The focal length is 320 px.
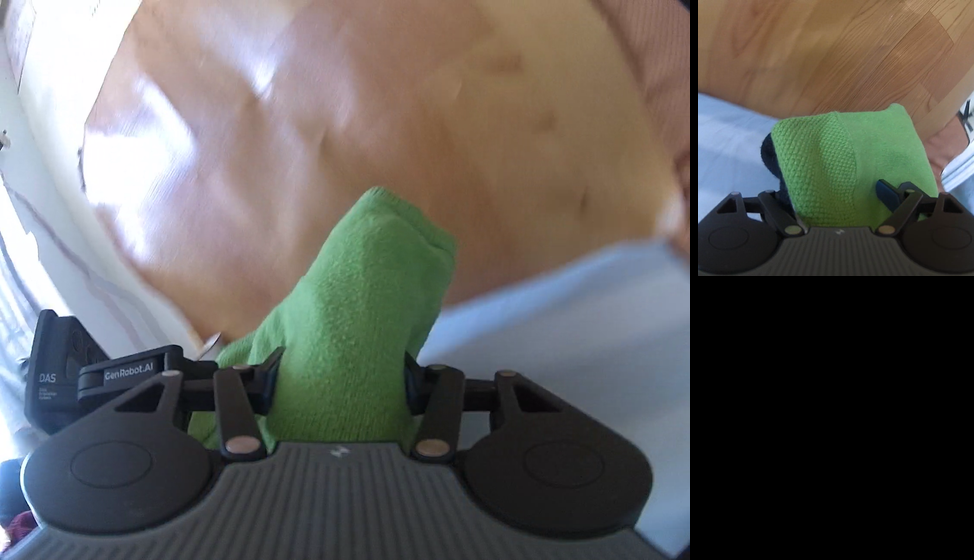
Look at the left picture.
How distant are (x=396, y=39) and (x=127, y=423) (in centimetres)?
28.0

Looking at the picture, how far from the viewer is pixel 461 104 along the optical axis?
0.206m

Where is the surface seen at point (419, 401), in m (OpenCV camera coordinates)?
(0.024, 0.038, 0.097)

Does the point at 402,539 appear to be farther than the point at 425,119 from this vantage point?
No

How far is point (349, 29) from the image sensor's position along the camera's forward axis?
0.653ft

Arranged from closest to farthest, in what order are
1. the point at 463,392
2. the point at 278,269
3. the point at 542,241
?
the point at 463,392, the point at 542,241, the point at 278,269

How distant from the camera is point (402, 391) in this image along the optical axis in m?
0.103

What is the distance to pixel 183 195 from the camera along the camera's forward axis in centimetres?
37.5

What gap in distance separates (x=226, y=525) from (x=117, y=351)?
0.787 meters

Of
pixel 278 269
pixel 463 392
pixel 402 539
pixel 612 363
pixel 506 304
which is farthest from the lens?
pixel 278 269

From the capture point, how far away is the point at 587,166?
185 mm

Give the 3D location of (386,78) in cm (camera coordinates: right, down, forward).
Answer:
(3.2, -16.8, 21.7)

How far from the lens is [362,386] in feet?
0.323

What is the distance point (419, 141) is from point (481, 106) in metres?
0.062

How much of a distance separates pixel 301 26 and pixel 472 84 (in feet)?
0.511

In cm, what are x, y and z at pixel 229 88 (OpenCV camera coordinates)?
(-12.2, -20.5, 26.7)

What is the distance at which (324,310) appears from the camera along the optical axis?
0.376ft

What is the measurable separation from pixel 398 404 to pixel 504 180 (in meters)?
0.213

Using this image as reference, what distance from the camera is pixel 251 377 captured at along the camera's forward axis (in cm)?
10.2

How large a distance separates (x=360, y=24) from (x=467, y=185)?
166 millimetres

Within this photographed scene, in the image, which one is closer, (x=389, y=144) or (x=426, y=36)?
(x=426, y=36)

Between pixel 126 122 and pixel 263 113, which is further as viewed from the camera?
pixel 126 122

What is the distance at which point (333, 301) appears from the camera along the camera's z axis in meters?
0.116
